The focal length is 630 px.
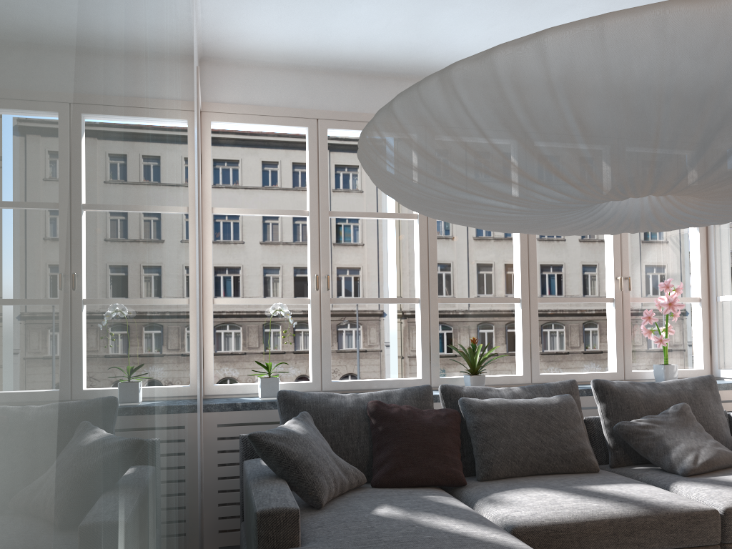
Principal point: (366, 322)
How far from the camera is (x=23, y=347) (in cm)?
27

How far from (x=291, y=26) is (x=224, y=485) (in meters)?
2.45

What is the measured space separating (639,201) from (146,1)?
1391 mm

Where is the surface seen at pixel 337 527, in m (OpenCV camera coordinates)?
(-0.10, 0.76, 2.34)

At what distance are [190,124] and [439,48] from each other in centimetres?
192

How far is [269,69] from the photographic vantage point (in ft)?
12.4

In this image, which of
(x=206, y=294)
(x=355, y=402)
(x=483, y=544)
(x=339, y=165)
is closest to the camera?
(x=483, y=544)

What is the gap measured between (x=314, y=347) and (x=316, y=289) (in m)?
0.35

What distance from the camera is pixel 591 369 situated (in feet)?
164

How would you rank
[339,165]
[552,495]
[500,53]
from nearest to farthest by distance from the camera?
[500,53], [552,495], [339,165]

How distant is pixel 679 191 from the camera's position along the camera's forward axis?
140 centimetres

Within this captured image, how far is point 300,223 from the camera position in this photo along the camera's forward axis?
59251 millimetres

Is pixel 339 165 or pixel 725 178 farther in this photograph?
pixel 339 165

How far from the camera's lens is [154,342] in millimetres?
845

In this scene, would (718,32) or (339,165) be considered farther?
(339,165)

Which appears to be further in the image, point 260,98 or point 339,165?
point 339,165

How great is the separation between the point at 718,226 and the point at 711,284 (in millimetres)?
13134

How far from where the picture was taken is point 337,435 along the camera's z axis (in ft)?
10.1

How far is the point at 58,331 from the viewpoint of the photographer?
0.33m

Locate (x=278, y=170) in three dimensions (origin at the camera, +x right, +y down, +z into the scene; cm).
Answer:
(-822, -1422, 5933)

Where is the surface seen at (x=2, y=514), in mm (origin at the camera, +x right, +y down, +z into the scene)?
(-138, 73, 240)

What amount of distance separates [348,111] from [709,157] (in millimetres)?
2958

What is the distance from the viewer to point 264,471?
110 inches
